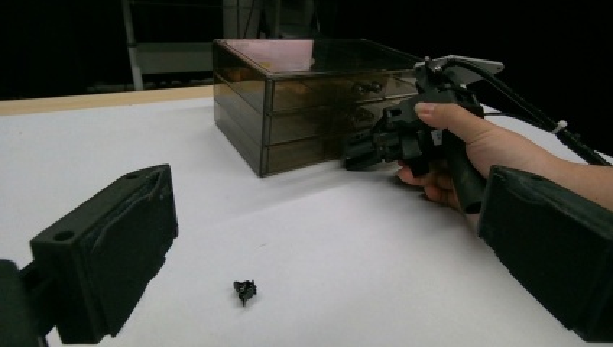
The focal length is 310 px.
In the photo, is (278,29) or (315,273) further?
(278,29)

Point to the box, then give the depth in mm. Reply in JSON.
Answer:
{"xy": [289, 101], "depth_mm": 288}

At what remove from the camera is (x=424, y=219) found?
0.300 m

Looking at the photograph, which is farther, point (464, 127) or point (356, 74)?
point (356, 74)

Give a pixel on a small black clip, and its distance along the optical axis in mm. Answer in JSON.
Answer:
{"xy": [247, 289], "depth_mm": 204}

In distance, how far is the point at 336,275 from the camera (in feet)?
0.762

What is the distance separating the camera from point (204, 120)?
405mm

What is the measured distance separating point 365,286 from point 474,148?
137 millimetres

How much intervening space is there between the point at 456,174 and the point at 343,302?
142 mm

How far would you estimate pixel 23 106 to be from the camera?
16.70 inches

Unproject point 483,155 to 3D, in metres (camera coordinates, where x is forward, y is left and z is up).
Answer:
(0.240, -0.136, 0.014)

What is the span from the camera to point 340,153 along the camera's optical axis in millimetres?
366

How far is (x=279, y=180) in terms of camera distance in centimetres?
32.1

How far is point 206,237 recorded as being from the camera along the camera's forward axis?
0.804 feet

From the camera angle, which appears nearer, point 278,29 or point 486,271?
point 486,271

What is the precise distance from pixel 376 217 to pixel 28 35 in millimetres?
1357

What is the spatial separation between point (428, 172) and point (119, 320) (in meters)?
0.286

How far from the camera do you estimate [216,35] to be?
6.267ft

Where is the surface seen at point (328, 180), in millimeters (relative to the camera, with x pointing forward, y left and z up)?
(333, -23, -7)
